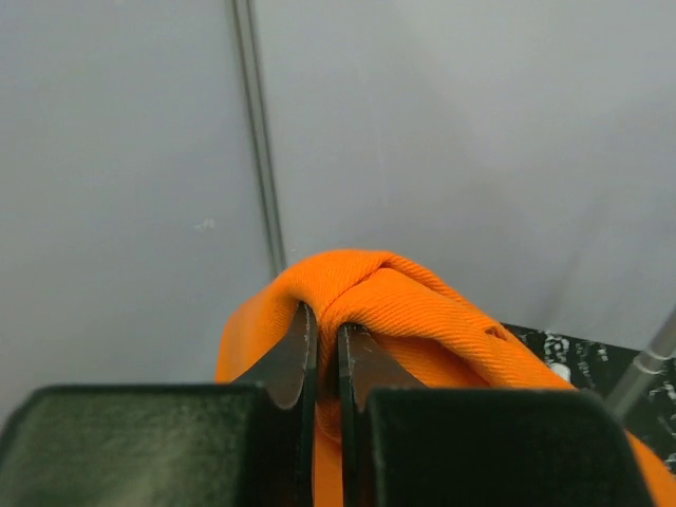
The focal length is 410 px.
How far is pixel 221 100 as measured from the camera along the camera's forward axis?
0.627 m

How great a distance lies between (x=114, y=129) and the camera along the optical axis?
460 mm

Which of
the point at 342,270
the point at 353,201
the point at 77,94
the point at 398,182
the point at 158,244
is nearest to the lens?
the point at 342,270

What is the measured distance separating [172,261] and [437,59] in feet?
1.575

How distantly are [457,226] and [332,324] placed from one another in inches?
26.16

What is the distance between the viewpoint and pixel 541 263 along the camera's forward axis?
72.6 centimetres

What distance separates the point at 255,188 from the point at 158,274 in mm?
269

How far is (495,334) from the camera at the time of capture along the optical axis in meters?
0.126

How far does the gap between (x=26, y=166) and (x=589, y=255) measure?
0.779m

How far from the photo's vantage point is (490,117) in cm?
60.9

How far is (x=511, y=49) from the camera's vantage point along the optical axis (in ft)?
1.796

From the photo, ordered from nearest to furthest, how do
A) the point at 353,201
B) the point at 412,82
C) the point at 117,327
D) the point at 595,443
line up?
the point at 595,443 < the point at 117,327 < the point at 412,82 < the point at 353,201

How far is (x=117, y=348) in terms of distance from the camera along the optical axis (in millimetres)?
527

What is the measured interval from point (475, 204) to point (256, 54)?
17.39 inches

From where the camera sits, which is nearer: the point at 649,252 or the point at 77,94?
the point at 77,94

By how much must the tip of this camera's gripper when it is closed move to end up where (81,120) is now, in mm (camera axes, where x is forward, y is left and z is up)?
(272, 265, 161)

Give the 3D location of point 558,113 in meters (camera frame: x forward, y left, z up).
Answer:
(0.575, -0.308, 0.203)

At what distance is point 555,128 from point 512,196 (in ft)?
0.404

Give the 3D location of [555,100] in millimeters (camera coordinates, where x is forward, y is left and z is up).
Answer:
(566, -299, 217)

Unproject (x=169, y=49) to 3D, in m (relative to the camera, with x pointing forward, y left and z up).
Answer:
(0.512, 0.213, 0.261)

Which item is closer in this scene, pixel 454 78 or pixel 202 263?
pixel 454 78

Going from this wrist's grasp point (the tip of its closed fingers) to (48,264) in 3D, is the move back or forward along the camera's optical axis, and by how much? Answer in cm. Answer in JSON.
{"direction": "forward", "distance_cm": 26.8}

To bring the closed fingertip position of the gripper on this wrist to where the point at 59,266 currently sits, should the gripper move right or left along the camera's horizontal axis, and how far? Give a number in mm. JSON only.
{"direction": "left", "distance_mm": 293}

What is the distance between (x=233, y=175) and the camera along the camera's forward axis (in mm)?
700

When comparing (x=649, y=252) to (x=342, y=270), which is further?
(x=649, y=252)

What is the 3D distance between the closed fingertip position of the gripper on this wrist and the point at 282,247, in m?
0.764

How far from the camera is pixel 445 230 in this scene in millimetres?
752
